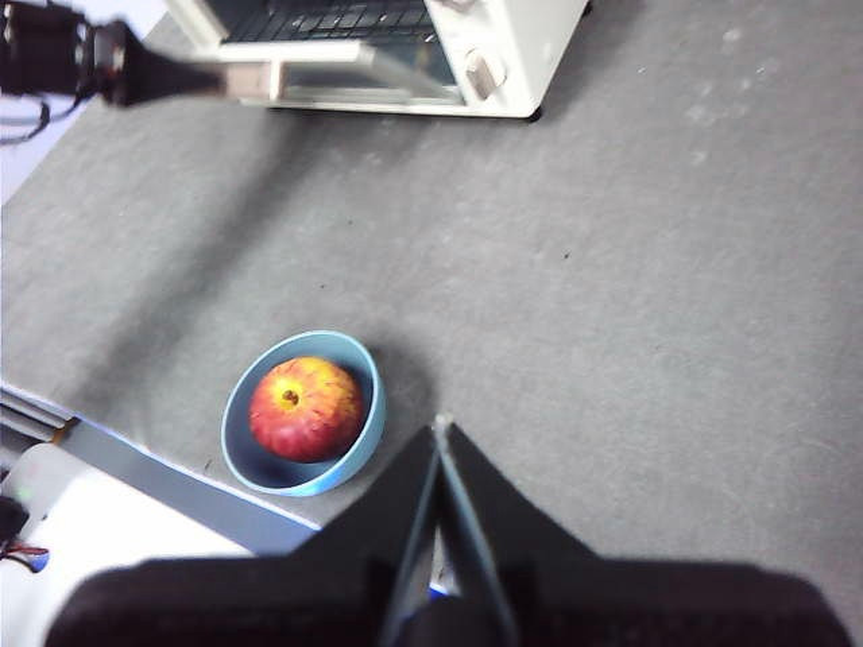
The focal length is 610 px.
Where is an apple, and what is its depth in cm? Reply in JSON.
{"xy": [306, 403], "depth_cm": 40.8}
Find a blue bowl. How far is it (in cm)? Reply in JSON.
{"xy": [262, 471], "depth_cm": 42.4}
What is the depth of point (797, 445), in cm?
35.7
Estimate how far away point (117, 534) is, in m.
0.483
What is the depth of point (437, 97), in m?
0.562
